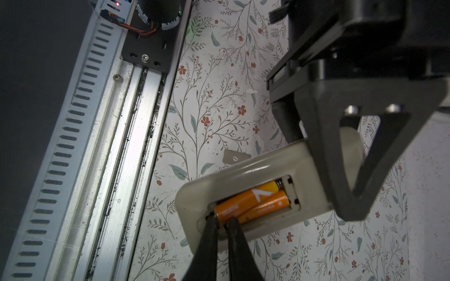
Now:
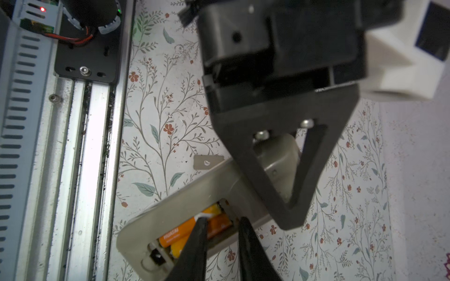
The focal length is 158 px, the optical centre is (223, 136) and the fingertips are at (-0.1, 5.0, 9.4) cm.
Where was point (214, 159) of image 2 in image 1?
[242, 156]
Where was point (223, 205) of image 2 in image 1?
[285, 183]
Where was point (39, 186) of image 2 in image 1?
[93, 152]
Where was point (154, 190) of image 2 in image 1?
[186, 175]
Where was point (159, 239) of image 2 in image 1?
[215, 204]
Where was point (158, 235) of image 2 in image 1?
[216, 199]
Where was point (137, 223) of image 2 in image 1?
[198, 184]
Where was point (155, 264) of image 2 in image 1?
[205, 229]
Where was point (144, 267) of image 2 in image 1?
[198, 228]
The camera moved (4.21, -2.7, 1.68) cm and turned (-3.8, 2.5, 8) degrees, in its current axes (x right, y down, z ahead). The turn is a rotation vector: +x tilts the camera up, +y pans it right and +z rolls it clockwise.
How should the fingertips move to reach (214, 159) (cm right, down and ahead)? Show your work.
In image 1: (242, 156)
Lens distortion: small
Corrected for the turn = (242, 156) rotated by (3.8, -2.5, -8) degrees = (237, 143)
Disparity in x = 237 - 214 = 23 px
Pixels from centre = 237 - 223 = 14 px
Depth = (focal length * move right - pixels from centre * move ahead) / disparity = (158 * 4.21 - 14 * 1.68) / 23 = (665.18 - 23.52) / 23 = 641.66 / 23 = 27.9 cm
Right of the camera ~ -1.6 cm
Down from the camera ~ 3.7 cm
From the fingertips = (right, down, depth) - fingertips = (-1.6, 3.7, 27.9) - (-0.1, 5.0, 9.4) = (-1.5, -1.3, 18.5) cm
Would closing now pinch that exact spot? no
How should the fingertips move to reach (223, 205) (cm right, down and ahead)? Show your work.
In image 1: (285, 183)
Lens distortion: small
Corrected for the turn = (285, 183) rotated by (3.8, -2.5, -8) degrees = (281, 163)
Disparity in x = 281 - 223 = 58 px
Pixels from centre = 281 - 223 = 58 px
Depth = (focal length * move right - pixels from centre * move ahead) / disparity = (158 * 4.21 - 58 * 1.68) / 58 = (665.18 - 97.44) / 58 = 567.74 / 58 = 9.8 cm
Right of the camera ~ 0.0 cm
Down from the camera ~ 4.0 cm
From the fingertips = (right, down, depth) - fingertips = (0.0, 4.0, 9.8) - (-0.1, 5.0, 9.4) = (0.1, -1.0, 0.4) cm
Would closing now pinch that exact spot? maybe
